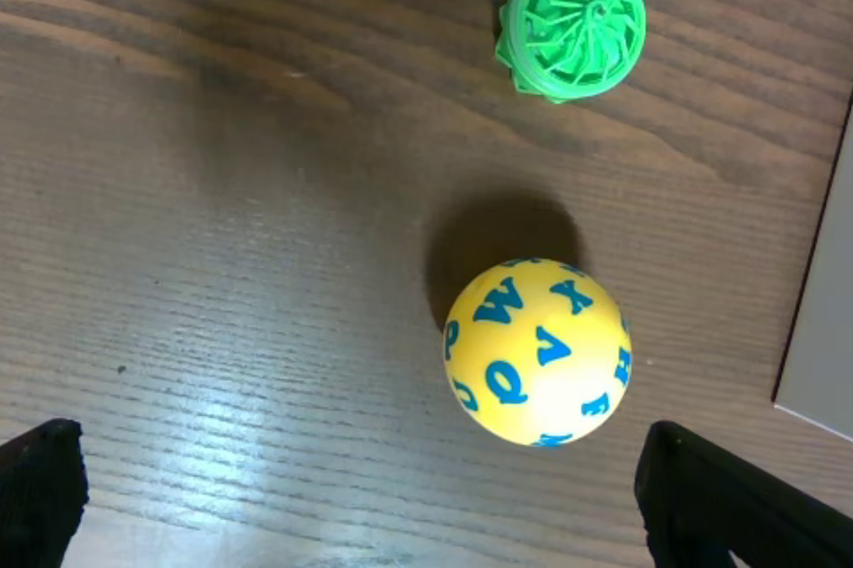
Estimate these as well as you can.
[request] Am I right that the yellow ball at x=537, y=338 is wider than 4 cm?
[reply] Yep
